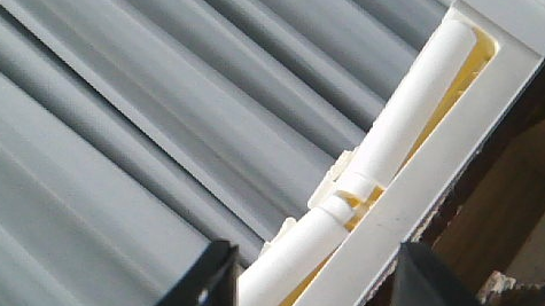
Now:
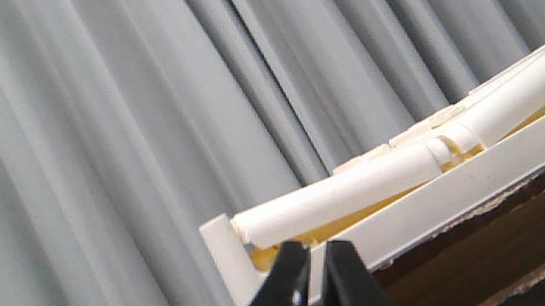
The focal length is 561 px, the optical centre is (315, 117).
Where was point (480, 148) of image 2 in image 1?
[379, 190]
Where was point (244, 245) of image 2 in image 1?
out of view
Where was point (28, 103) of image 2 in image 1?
out of view
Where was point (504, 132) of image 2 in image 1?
[397, 165]
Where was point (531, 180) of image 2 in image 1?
[440, 206]
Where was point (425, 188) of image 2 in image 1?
[335, 257]
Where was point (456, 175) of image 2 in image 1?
[363, 229]
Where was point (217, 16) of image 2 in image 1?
[107, 133]
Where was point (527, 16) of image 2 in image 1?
[412, 28]
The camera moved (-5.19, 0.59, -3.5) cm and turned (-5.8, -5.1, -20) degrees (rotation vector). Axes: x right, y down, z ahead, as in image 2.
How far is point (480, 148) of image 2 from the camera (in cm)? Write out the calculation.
In image 1: (379, 190)
Lens distortion: small
Corrected for the turn = (379, 190) rotated by (5.8, 5.1, 20) degrees = (409, 161)
Shift in x = 409 - 480 = -71 px
Pixels from centre = 409 - 315 = 94 px
Depth = (focal length × move right - pixels from centre × move ahead) / shift = (561 × (-5.19) - 94 × (-3.5)) / (-71) = (-2911.59 - (-329)) / (-71) = -2582.59 / (-71) = 36.4 cm
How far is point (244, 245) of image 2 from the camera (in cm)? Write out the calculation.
In image 1: out of view, so can't triangulate
Depth ≈ 33.8 cm
